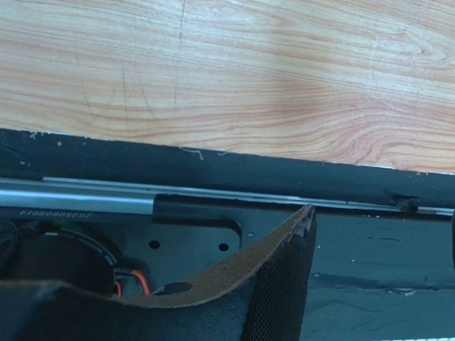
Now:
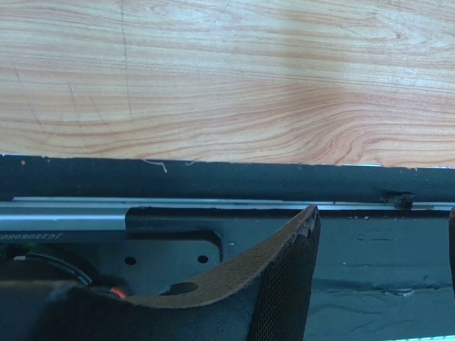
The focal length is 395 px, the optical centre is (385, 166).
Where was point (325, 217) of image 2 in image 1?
[338, 214]
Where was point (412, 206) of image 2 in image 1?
[418, 210]
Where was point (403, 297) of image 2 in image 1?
[405, 297]
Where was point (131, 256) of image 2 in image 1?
[156, 240]
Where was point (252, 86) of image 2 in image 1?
[289, 86]
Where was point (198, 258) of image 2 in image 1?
[219, 246]
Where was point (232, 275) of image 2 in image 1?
on the gripper
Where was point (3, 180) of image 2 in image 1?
[38, 159]
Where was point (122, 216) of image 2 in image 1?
[150, 201]
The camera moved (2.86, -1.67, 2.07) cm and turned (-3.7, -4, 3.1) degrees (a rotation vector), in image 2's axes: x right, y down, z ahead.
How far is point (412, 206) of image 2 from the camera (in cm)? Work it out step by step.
Match in image 1: (418, 210)
Lens distortion: small
Without the rotation = (418, 210) rotated by (3.7, 4, -3.1) degrees = (447, 182)
Parallax in x = 447 - 412 = 35 px
Pixels from centre = 447 - 385 = 62 px
Depth = (focal length × move right - pixels from centre × move ahead) / parallax = (395 × 2.86 - 62 × 2.07) / 35 = (1129.7 - 128.34) / 35 = 1001.36 / 35 = 28.6 cm
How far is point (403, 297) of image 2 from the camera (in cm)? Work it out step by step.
Match in image 1: (405, 297)
Lens distortion: small
Without the rotation = (405, 297) rotated by (3.7, 4, -3.1) degrees = (438, 268)
Parallax in x = 438 - 403 = 35 px
Pixels from centre = 438 - 385 = 53 px
Depth = (focal length × move right - pixels from centre × move ahead) / parallax = (395 × 2.86 - 53 × 2.07) / 35 = (1129.7 - 109.71) / 35 = 1019.99 / 35 = 29.1 cm
